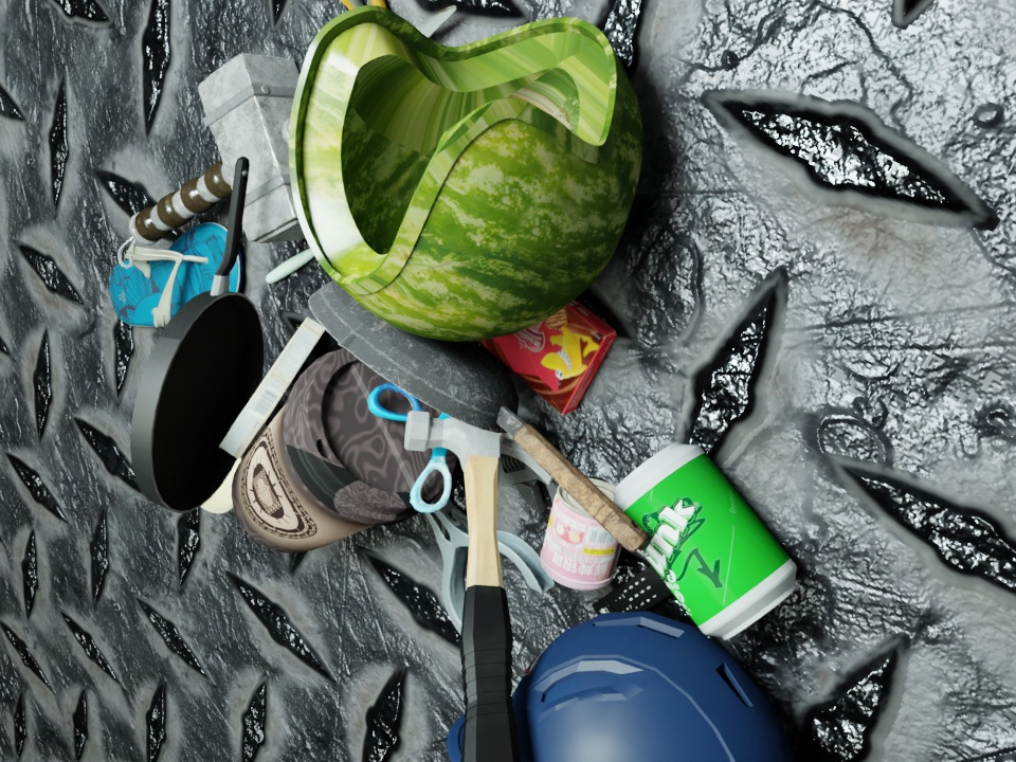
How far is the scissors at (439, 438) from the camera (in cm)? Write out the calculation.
Edges: (367, 396), (496, 457)
Actual span across the line of sight: about 13.1 cm
Span in the image = sqrt((496 - 367)^2 + (457 - 396)^2) = 143 px
Focal length: about 970 px
Depth = focal length * actual span / span in the image = 970 * 13.1 / 143 = 88.9 cm
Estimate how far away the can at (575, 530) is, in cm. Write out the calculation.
Edges: (591, 479), (590, 590)
Actual span across the line of sight: about 9.7 cm
Span in the image = sqrt((591 - 590)^2 + (590 - 479)^2) = 111 px
Depth = focal length * actual span / span in the image = 970 * 9.7 / 111 = 84.8 cm
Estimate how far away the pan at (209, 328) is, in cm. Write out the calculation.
Edges: (247, 159), (141, 492)
Actual span across the line of sight: about 34.3 cm
Span in the image = sqrt((247 - 141)^2 + (492 - 159)^2) = 349 px
Depth = focal length * actual span / span in the image = 970 * 34.3 / 349 = 95.3 cm
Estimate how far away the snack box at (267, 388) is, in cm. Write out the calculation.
Edges: (317, 321), (228, 454)
Actual span across the line of sight: about 16.9 cm
Span in the image = sqrt((317 - 228)^2 + (454 - 321)^2) = 160 px
Depth = focal length * actual span / span in the image = 970 * 16.9 / 160 = 102.5 cm
